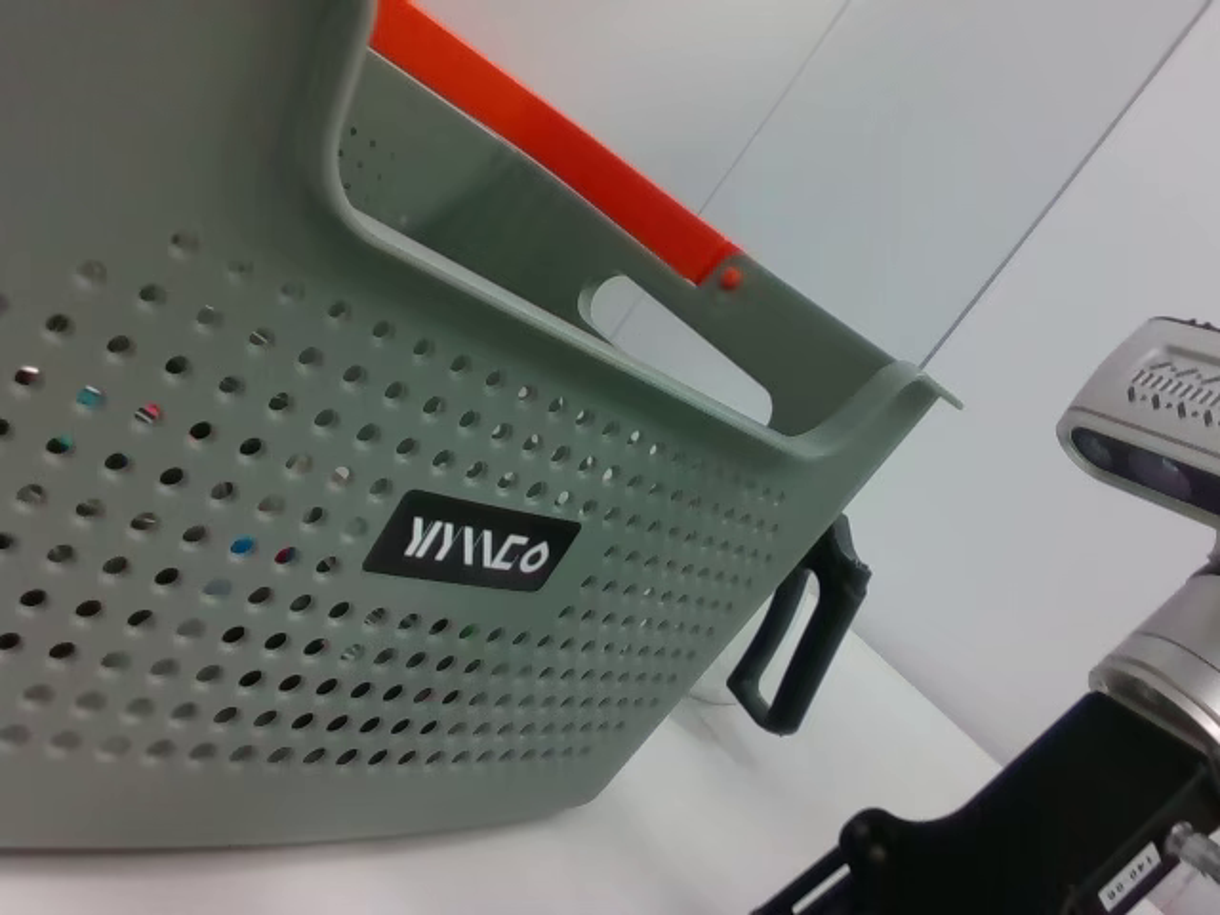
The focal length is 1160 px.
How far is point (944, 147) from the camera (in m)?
0.764
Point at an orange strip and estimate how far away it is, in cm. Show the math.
Position in the image: (408, 37)
Opposite edges: (535, 158), (564, 118)
Span in the image = √((564 - 535)² + (158 - 118)²) = 49 px
Physical span ≈ 2.1 cm
Depth = focal length · physical span / span in the image = 1160 · 2.1 / 49 = 49.7 cm
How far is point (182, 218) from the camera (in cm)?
17.7
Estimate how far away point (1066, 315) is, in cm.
90.3
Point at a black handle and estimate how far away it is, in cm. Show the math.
Position in the image: (832, 561)
Opposite edges: (755, 719), (850, 532)
Span in the image = √((850 - 755)² + (719 - 532)²) = 210 px
Physical span ≈ 10.0 cm
Depth = focal length · physical span / span in the image = 1160 · 10.0 / 210 = 55.2 cm
